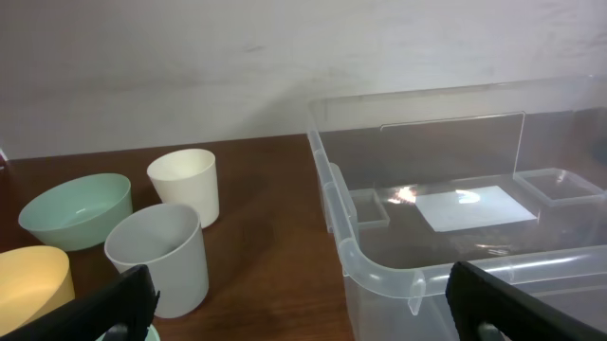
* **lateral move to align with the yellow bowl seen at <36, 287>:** 27.0 cm left
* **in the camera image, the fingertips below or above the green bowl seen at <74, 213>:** below
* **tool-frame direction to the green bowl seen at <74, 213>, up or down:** down
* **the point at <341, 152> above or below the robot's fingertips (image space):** above
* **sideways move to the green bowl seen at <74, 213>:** 31.4 cm left
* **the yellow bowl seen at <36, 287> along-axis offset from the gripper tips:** 15.2 cm
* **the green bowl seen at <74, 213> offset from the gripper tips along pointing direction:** 27.6 cm
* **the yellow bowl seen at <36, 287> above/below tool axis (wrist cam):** 16.8 cm down
